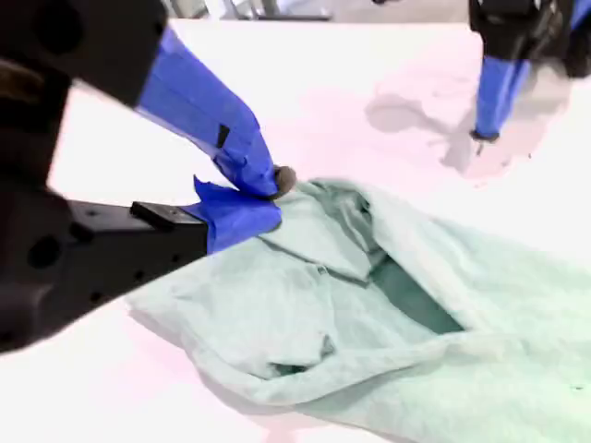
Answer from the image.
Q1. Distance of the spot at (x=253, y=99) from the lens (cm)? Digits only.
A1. 34.7

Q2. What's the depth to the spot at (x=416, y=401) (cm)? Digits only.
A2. 14.2

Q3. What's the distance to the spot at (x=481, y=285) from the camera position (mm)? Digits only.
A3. 167

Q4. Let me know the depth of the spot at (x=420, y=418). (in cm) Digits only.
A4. 13.9

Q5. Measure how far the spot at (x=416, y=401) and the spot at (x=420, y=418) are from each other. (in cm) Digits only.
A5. 0.6

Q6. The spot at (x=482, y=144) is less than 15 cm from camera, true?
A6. no

